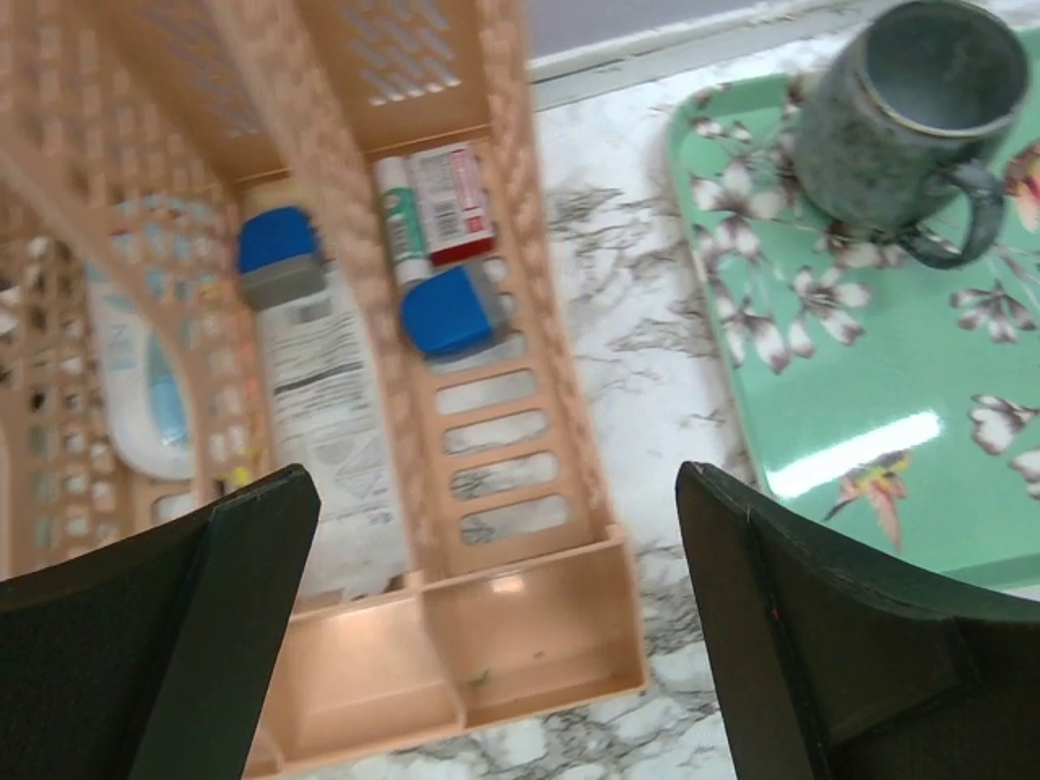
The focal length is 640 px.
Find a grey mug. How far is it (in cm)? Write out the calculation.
Pixel: (915, 106)
Opposite edges: (827, 71), (991, 156)
Size in the image = √((991 - 827)² + (156 - 71)²) = 185 px
Actual size ≈ 8.6 cm
Distance from the camera = focal length × actual size / size in the image = 640 × 8.6 / 185 = 29.8 cm
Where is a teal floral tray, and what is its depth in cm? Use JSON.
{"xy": [883, 369], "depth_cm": 34.5}
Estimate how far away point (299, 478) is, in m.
0.139
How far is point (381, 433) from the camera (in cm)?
33.2
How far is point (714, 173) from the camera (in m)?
0.383
